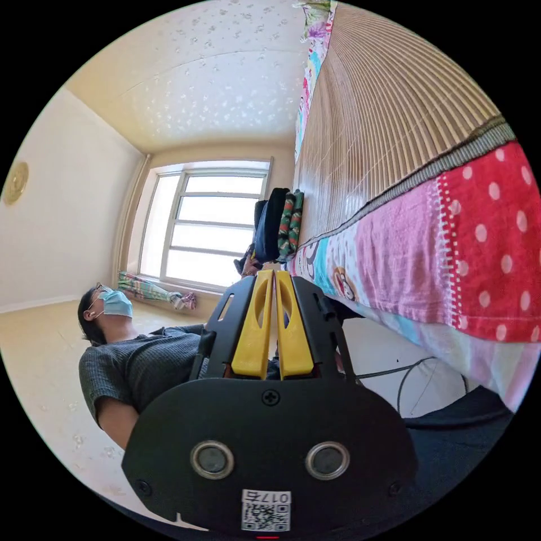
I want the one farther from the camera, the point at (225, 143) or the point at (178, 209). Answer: I'd go with the point at (178, 209).
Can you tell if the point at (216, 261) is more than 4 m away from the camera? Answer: No
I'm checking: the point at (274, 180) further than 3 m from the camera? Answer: No
